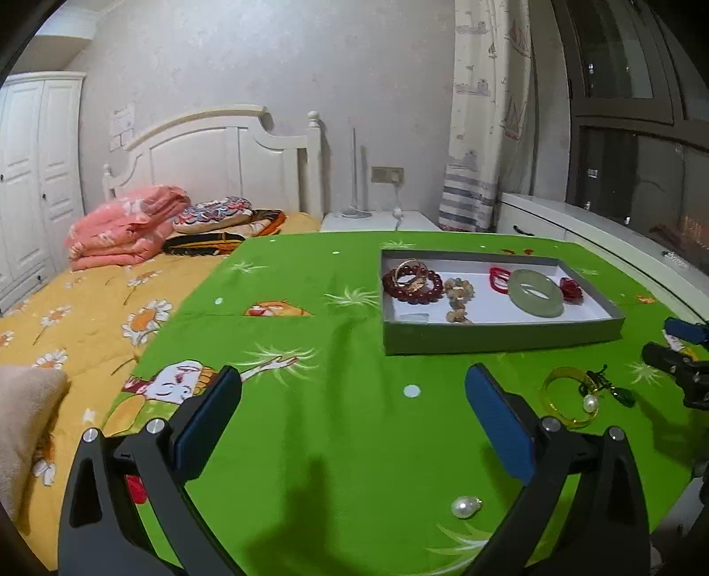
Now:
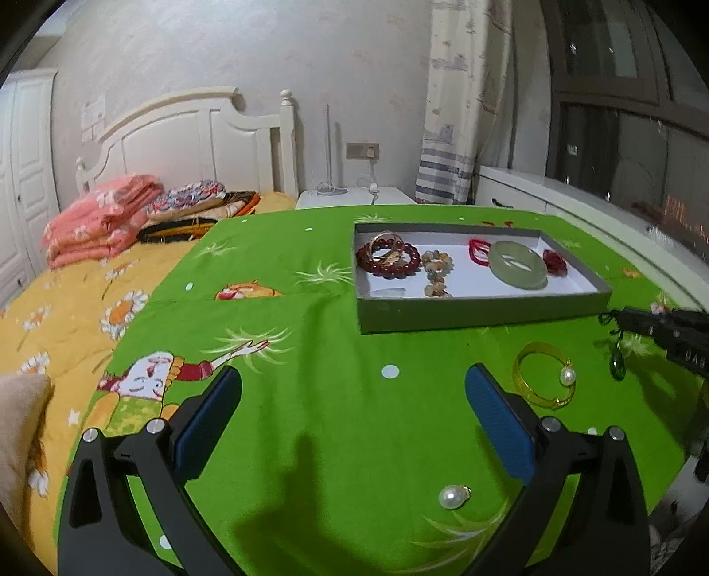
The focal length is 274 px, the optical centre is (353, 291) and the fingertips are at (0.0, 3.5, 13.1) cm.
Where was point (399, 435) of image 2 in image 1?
[417, 449]
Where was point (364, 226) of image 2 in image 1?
[390, 252]
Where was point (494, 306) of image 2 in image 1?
[512, 333]
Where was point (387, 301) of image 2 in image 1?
[411, 326]
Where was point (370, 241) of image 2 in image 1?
[396, 267]
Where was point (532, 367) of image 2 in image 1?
[555, 393]
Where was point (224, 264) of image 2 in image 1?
[253, 281]
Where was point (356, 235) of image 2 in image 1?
[382, 260]
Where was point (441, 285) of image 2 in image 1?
[462, 312]
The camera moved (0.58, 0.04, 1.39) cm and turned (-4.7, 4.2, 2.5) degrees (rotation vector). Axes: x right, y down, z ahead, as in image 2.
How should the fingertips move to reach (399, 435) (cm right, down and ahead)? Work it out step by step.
In image 1: (417, 449)
Lens distortion: too large to triangulate
Estimated depth ≈ 14.1 cm
Right of the camera ≈ 2.6 cm
Down from the camera ≈ 8.3 cm
From the fingertips = (right, down, depth) − fingertips = (2.6, 8.3, 14.1) − (0.0, 3.5, 13.1) = (2.6, 4.8, 1.0) cm
Is that point where the fingertips would close? no
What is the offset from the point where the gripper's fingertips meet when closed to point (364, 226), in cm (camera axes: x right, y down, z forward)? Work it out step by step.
In image 1: (390, 252)
Lens distortion: small
Without the rotation = (390, 252) rotated by (4.7, -4.2, -2.5) degrees = (368, 228)
Parallax in x = 368 − 364 = 4 px, too small to triangulate
Estimated depth ≈ 33.7 cm
Right of the camera ≈ 1.4 cm
Down from the camera ≈ -8.2 cm
From the fingertips = (right, down, depth) − fingertips = (1.4, -8.2, 33.7) − (0.0, 3.5, 13.1) = (1.4, -11.7, 20.6) cm
Is that point where the fingertips would close? no
